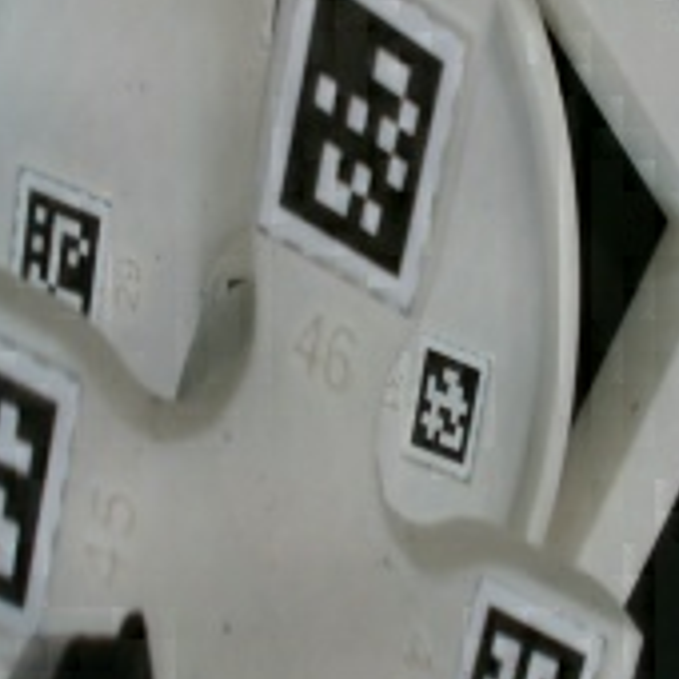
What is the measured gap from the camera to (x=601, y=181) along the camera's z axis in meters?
0.21

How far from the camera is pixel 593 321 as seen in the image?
220 mm

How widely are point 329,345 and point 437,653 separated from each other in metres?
0.04

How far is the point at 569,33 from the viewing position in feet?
0.63

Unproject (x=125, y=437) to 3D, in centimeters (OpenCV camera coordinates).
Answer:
(-3.1, 0.8, 9.3)

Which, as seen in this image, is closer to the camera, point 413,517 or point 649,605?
point 413,517

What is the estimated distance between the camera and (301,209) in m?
0.09

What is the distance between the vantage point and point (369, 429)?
9.7cm

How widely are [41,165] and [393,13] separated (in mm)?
136

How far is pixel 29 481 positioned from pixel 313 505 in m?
0.04

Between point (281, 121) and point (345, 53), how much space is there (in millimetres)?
11

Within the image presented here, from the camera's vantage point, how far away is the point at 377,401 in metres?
0.10

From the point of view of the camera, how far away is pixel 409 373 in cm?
21.1

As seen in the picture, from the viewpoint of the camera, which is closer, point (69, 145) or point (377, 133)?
point (377, 133)

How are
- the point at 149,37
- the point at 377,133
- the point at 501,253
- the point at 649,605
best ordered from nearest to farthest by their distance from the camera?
the point at 377,133, the point at 149,37, the point at 501,253, the point at 649,605

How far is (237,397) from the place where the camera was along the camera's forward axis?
9.5cm

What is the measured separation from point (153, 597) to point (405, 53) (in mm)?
59

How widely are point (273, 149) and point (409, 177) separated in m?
0.02

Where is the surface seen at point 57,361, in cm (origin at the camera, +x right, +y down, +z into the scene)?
(-3.9, 0.2, 9.1)

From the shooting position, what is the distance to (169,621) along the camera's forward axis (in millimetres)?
98

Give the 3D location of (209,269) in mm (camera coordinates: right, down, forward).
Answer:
(-40, -12, 198)

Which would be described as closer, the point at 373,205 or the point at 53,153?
the point at 373,205

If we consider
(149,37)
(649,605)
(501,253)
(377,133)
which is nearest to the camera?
(377,133)
